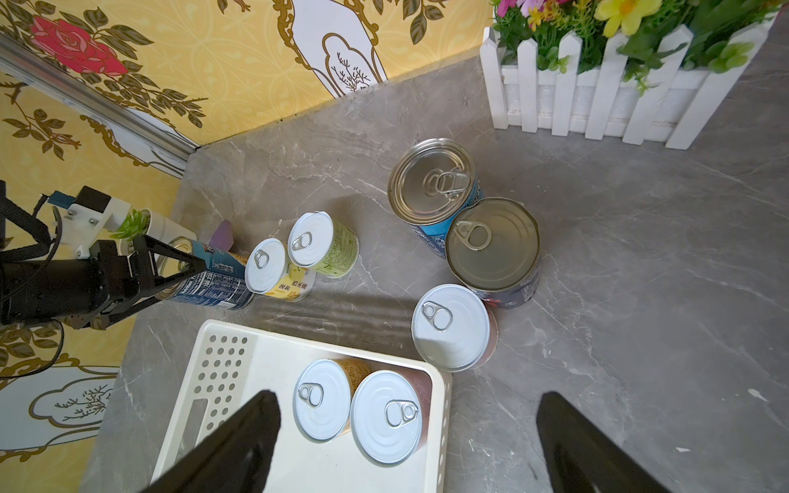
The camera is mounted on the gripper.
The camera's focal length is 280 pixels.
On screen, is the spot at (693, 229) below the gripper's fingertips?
no
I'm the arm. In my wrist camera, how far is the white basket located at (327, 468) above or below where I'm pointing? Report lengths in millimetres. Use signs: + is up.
-278
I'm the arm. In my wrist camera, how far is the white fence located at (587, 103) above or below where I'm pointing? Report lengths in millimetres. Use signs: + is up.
85
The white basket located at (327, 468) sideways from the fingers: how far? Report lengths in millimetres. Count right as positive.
-92
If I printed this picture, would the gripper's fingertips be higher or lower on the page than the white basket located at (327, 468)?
higher
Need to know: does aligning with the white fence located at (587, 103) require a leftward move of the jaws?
no
